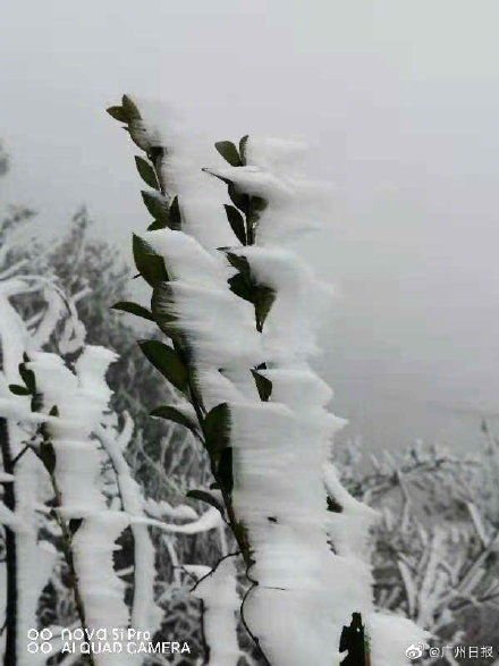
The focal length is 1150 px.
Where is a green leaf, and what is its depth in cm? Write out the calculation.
Location: (217, 430)
Edges: (213, 458), (221, 403)
Size in pixels = sqrt((221 - 213)^2 + (458 - 403)^2) = 56 px
True size: about 4.2 cm
Depth = focal length * true size / size in pixels = 1150 * 4.2 / 56 = 86.2 cm
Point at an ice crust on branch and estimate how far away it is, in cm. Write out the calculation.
Location: (294, 409)
Edges: (189, 141), (321, 663)
Size in pixels = sqrt((321 - 189)^2 + (663 - 141)^2) = 538 px
True size: about 40.4 cm
Depth = focal length * true size / size in pixels = 1150 * 40.4 / 538 = 86.4 cm
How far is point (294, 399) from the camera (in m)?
0.854
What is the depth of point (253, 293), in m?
0.901
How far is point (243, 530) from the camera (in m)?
0.838
